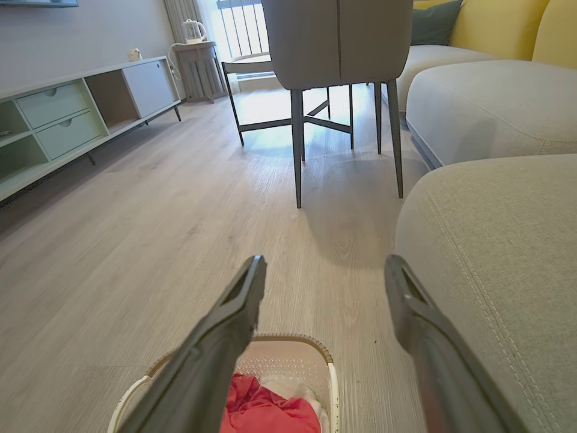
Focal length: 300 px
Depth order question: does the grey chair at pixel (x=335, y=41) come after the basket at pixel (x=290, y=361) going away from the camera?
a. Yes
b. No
a

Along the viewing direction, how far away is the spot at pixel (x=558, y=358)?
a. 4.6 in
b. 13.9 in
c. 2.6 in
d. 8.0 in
d

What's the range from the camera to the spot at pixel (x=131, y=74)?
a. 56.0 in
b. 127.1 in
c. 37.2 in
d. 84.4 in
d

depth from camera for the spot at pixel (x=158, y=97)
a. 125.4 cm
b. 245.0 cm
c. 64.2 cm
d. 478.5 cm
b

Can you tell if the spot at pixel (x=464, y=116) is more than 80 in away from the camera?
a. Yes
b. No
b

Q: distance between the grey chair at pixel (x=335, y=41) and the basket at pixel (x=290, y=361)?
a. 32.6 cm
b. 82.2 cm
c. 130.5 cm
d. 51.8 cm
b

